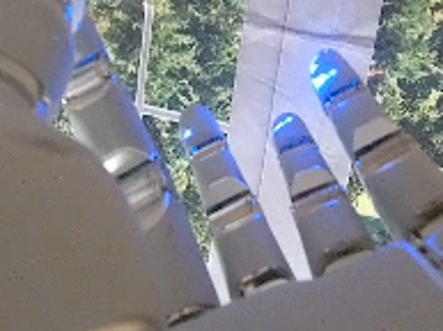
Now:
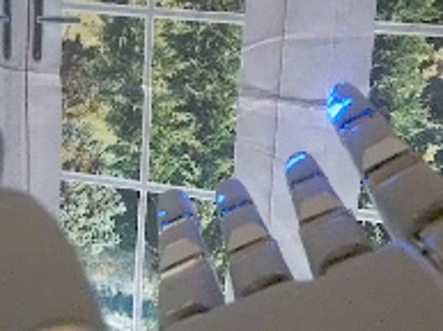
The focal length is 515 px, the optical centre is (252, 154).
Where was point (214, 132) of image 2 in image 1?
[215, 58]
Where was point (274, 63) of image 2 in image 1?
out of view
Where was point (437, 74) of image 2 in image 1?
out of view
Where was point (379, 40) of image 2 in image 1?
out of view
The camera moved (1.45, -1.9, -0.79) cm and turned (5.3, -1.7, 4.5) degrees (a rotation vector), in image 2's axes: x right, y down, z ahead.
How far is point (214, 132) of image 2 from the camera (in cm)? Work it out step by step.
Same point in image 1: (215, 58)
Lens distortion: small, but non-square pixels can throw off triangulation
Depth by eye ≈ 61.6 cm
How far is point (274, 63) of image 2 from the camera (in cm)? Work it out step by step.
Same point in image 1: out of view, so can't triangulate
Depth by eye ≈ 59.3 cm
